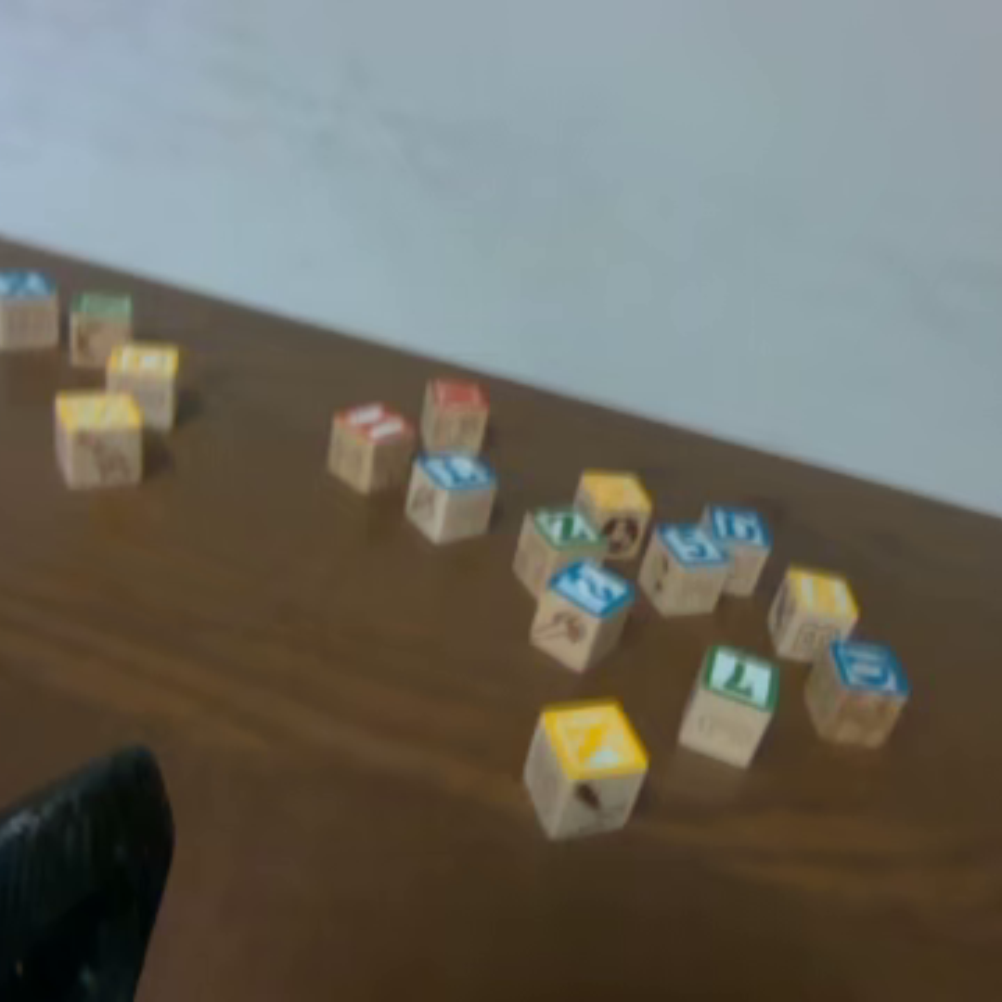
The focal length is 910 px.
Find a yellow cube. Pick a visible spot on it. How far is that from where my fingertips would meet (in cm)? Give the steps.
Where the fingertips would meet: pixel (613, 828), depth ≈ 9.5 cm
Yellow cube: pixel (583, 758), depth ≈ 29.7 cm
Ahead = object depth - fingertip depth = 29.7 - 9.5 = 20.2 cm
Right of the fingertips ≈ -1.0 cm
Down from the fingertips ≈ 5.1 cm
Straight-line distance = sqrt(ahead^2 + right^2 + down^2) = sqrt(20.2^2 + (-1.0)^2 + 5.1^2) = 20.9 cm
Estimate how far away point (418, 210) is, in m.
0.561
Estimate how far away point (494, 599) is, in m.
0.407
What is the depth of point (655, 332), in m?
0.587
